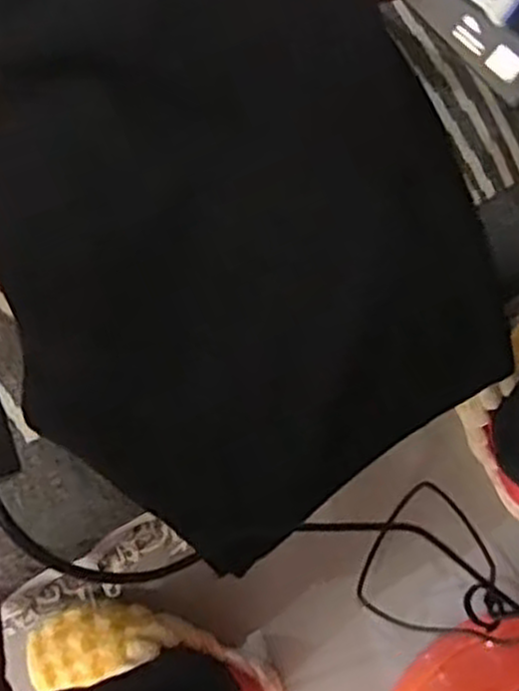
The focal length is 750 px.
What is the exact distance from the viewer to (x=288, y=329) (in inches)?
16.94

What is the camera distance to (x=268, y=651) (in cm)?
80.6

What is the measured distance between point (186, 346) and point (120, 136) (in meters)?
0.121

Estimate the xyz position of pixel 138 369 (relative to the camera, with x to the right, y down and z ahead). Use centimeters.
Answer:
(-6.4, 1.1, 42.6)

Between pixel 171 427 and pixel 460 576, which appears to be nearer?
pixel 171 427

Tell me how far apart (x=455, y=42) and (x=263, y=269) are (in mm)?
174

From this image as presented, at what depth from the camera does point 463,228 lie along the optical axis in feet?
1.380

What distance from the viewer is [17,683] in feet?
2.617

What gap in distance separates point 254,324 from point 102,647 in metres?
0.457

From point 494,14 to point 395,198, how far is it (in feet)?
0.460

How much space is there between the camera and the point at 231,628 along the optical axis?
2.640 feet

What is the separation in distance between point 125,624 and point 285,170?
517 mm

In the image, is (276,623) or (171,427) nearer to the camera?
(171,427)

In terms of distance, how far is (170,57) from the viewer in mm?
393

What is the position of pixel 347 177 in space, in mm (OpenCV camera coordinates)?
(50, -94, 410)

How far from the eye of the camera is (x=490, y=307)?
0.442m

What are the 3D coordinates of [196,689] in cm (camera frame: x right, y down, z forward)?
(-4.5, 27.0, 64.2)

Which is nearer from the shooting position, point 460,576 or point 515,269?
point 515,269

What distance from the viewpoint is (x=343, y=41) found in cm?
37.7

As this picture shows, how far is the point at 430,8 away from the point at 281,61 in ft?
0.371

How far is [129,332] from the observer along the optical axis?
0.424m
